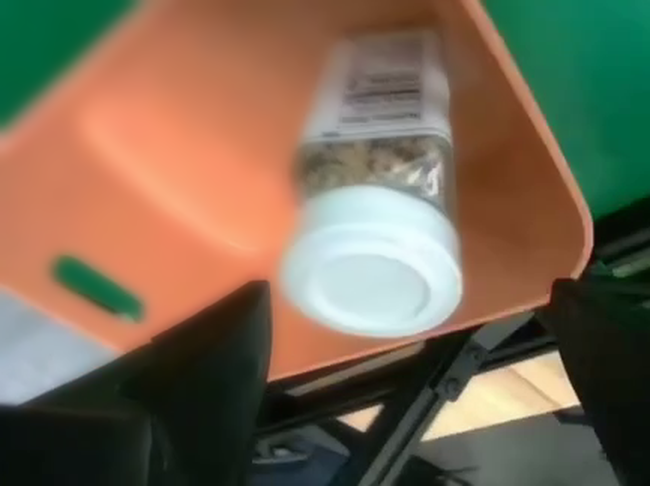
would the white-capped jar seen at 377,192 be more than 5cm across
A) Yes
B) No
B
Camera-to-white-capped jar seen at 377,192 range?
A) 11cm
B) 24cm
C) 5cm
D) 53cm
A
